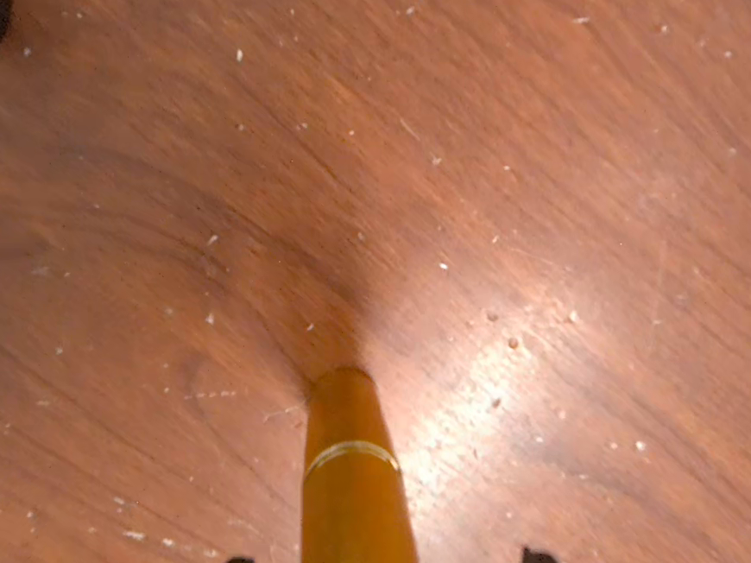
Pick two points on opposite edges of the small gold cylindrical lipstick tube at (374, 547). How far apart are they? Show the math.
Physical span ≈ 1.7 cm
Edges: (302, 551), (415, 545)
Apparent span = √((415 - 302)² + (551 - 545)²) = 113 px
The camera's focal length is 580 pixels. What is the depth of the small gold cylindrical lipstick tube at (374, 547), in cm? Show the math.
Distance from the camera = focal length · physical span / apparent span = 580 · 1.7 / 113 = 8.7 cm
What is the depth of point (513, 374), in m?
0.153
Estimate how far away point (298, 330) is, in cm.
14.1
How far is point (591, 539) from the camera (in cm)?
16.7
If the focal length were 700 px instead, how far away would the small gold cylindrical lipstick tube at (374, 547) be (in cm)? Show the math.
Distance from the camera = focal length · physical span / apparent span = 700 · 1.7 / 113 = 10.5 cm
